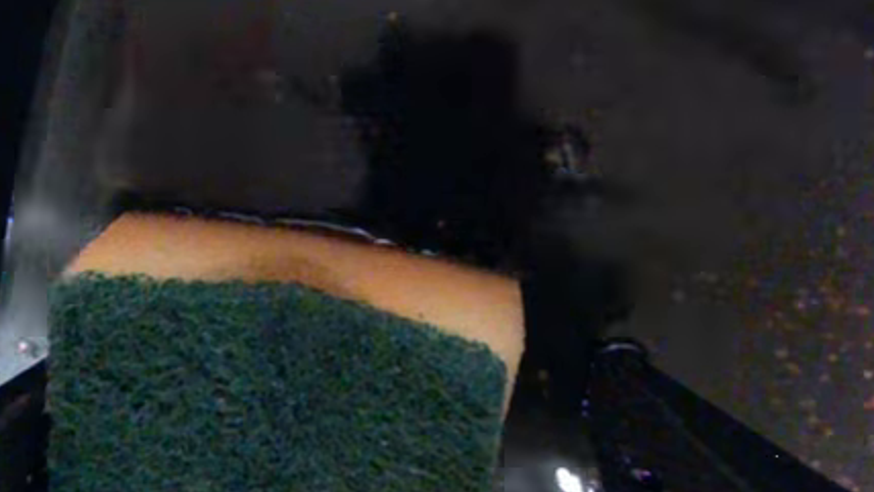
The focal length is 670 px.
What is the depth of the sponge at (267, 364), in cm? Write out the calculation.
Physical size ≈ 5.4 cm
Edge pixels: (52, 364), (519, 364)
Size in the image = 519 − 52 = 467 px
Distance from the camera = focal length × physical size ÷ size in the image = 670 × 5.4 ÷ 467 = 7.7 cm
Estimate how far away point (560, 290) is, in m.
0.096
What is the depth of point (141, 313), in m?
0.076
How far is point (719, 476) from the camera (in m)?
0.066
